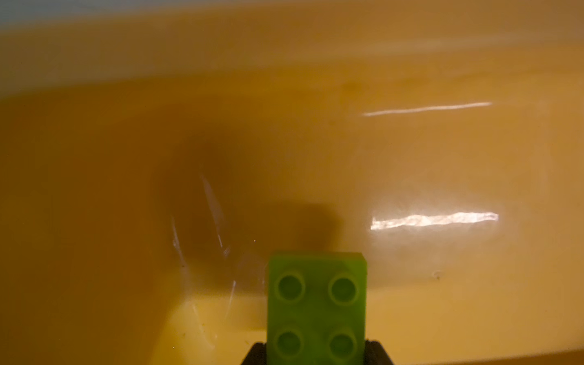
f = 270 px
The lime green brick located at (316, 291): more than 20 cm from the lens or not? no
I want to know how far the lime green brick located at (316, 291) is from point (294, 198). ~3.2 cm
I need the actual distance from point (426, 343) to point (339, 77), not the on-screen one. ~11.9 cm
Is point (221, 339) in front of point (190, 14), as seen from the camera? no
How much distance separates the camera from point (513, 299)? ~11.0 cm
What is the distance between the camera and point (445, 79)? ~8.4 cm
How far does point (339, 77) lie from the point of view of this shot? ~8.7 cm
